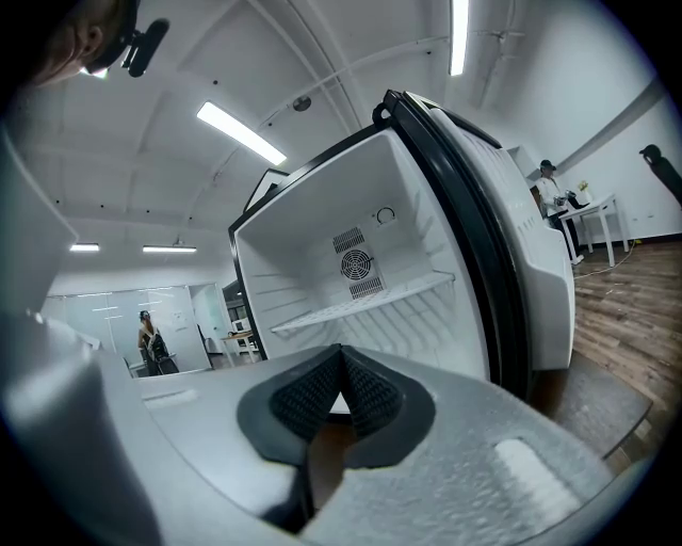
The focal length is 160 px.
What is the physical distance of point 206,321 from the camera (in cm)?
338.4

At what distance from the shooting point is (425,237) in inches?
10.83

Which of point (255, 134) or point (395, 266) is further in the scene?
point (255, 134)

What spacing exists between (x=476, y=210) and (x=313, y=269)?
0.417 metres

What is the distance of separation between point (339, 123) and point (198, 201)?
2.557m

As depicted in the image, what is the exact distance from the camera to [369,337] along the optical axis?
411 millimetres

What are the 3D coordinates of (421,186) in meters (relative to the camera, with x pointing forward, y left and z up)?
(0.181, -0.102, 0.103)

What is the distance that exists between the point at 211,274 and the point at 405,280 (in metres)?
4.728

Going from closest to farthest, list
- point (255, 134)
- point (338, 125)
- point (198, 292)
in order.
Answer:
point (255, 134) < point (338, 125) < point (198, 292)

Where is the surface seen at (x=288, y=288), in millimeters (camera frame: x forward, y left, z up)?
(411, 140, -57)

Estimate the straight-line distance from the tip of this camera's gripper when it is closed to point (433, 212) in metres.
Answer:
0.190

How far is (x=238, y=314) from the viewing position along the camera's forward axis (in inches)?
145.16

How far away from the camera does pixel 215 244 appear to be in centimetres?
330.4

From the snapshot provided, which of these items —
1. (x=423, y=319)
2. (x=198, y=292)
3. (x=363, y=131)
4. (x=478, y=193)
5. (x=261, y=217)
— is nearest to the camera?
(x=478, y=193)

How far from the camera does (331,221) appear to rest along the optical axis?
0.415 meters

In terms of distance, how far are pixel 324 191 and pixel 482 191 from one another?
0.251 m

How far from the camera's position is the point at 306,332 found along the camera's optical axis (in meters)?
0.401

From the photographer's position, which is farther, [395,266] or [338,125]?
[338,125]

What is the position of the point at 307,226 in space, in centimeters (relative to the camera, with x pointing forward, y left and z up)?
(39.6, 8.6, 10.2)

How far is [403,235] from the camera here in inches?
14.87

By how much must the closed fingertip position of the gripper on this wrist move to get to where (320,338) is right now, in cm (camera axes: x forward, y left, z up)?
(32.6, 5.3, -15.1)

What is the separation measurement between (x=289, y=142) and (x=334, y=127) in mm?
709

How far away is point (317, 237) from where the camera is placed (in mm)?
459

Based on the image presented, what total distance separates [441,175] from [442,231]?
0.221ft

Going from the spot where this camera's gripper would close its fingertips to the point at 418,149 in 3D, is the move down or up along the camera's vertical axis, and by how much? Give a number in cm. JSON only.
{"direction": "up", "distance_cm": 20.5}

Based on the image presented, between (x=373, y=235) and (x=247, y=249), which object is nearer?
(x=247, y=249)

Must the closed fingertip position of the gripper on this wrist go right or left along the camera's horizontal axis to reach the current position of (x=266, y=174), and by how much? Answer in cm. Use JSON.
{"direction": "left", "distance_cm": 14.3}
